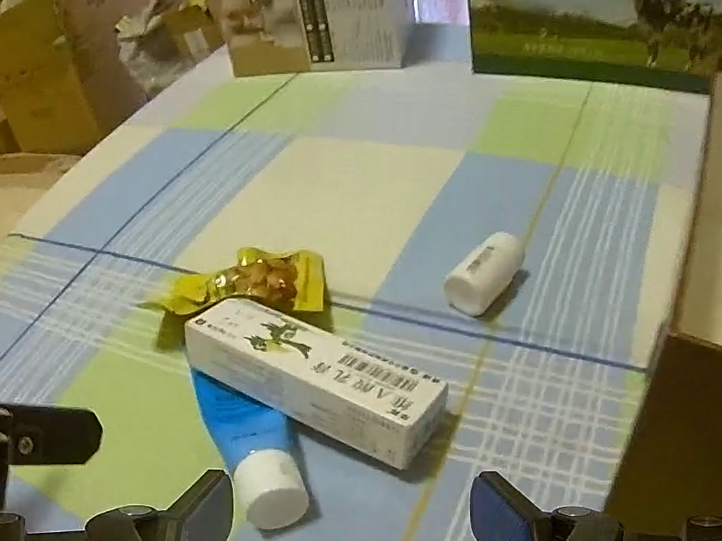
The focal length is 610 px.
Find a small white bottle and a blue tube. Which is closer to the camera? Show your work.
Small white bottle: at (489, 269), depth ≈ 31.5 cm
Blue tube: at (251, 434), depth ≈ 26.9 cm
Depths: 26.9 < 31.5
Closer to the camera: blue tube
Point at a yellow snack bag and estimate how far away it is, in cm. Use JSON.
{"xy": [281, 280], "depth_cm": 34.1}
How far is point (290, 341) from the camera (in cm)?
28.6
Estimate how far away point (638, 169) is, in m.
0.400
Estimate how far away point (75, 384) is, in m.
0.335
